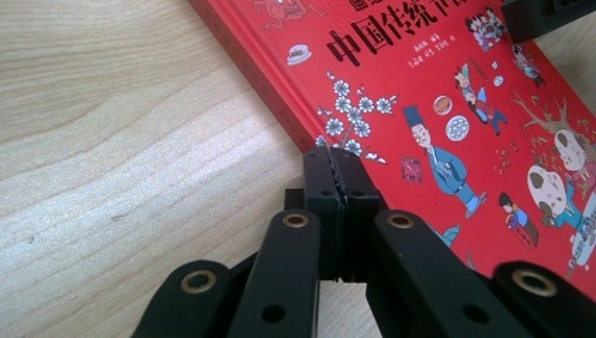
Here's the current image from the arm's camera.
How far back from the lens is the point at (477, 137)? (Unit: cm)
It's about 13.0 cm away.
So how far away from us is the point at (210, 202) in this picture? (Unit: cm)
Approximately 9.7 cm.
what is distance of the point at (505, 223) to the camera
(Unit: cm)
I'd estimate 11.6 cm.
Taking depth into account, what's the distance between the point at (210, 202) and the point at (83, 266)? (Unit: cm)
roughly 3.7 cm
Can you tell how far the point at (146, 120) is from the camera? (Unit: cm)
It's 9.8 cm away.
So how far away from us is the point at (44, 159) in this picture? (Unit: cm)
Maybe 8.4 cm.
